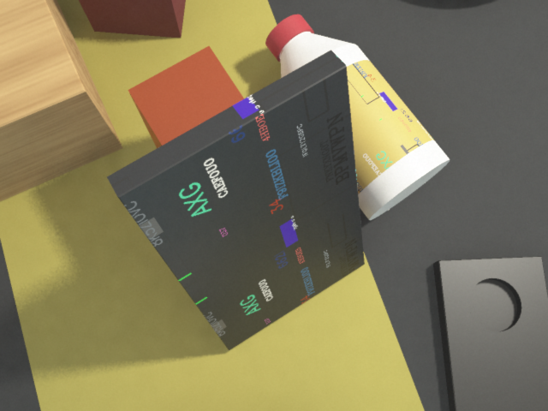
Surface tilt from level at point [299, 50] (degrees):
38
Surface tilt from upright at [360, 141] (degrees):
61
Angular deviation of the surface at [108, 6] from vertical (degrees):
0
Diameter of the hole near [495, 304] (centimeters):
3.3
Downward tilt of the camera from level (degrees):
76
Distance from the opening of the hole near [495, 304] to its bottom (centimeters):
0.7
